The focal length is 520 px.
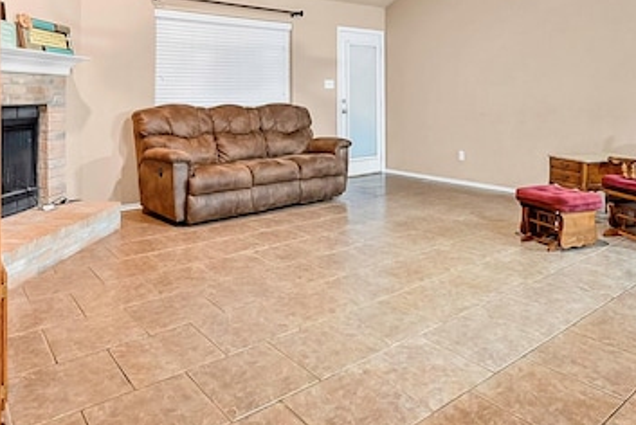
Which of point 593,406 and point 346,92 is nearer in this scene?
point 593,406

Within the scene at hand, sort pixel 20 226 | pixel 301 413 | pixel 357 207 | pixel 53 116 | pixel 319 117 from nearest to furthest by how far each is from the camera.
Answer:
pixel 301 413 → pixel 20 226 → pixel 53 116 → pixel 357 207 → pixel 319 117

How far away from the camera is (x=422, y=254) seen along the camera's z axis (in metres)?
3.63

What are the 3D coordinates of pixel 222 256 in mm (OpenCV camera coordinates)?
(-649, 285, 3565)

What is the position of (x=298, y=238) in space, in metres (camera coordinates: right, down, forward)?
(-0.16, 0.18, 4.03)

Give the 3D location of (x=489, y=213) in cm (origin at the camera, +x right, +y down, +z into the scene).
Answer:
(160, -1, 496)

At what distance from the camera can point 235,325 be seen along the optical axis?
2.49 meters

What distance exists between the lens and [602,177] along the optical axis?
14.4ft

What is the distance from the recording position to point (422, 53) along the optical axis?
22.2 ft

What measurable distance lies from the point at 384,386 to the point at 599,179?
343 centimetres

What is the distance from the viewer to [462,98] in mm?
6389

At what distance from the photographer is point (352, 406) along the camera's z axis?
1860 millimetres

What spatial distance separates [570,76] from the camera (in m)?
5.34

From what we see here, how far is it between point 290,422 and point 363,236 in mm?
2422

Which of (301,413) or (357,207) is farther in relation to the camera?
(357,207)

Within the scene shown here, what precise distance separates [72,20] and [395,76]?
425cm

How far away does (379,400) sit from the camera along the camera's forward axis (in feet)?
6.21

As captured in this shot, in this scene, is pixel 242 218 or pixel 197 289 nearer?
pixel 197 289

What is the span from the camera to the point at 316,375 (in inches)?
80.8

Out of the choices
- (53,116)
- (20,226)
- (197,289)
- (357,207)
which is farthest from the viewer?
(357,207)

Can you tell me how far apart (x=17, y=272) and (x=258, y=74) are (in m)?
3.76

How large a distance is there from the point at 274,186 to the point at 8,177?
2.17m

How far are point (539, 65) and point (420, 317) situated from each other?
4117mm
